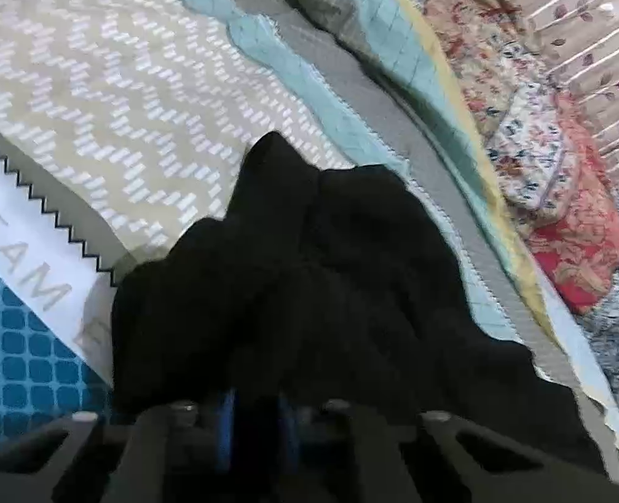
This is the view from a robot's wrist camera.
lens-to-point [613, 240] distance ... 71.9 centimetres
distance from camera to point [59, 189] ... 21.7 centimetres
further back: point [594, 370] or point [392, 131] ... point [594, 370]
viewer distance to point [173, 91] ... 32.2 centimetres
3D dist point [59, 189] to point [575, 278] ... 80.5 centimetres
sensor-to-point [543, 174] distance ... 65.5 centimetres
